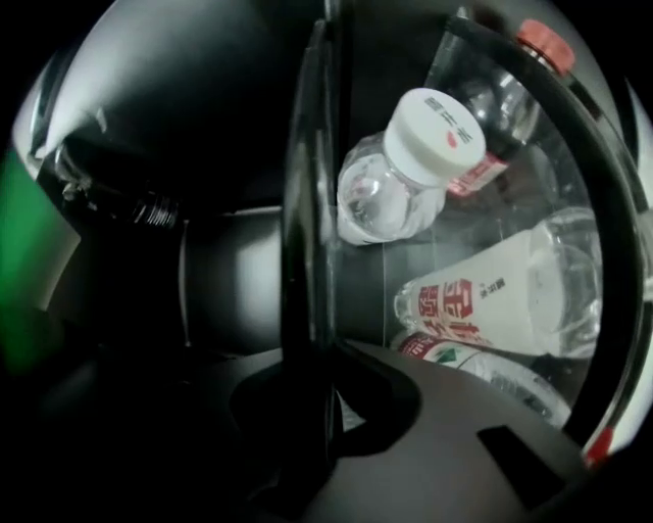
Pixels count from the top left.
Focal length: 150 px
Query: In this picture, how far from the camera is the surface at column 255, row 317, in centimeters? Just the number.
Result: 26.7
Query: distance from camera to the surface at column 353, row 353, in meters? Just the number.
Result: 0.084
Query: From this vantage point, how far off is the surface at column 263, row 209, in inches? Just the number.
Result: 11.0
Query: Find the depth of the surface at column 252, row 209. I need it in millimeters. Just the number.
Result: 280
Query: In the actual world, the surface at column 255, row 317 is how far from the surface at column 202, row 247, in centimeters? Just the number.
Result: 19.2
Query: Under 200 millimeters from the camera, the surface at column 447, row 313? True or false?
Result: True.
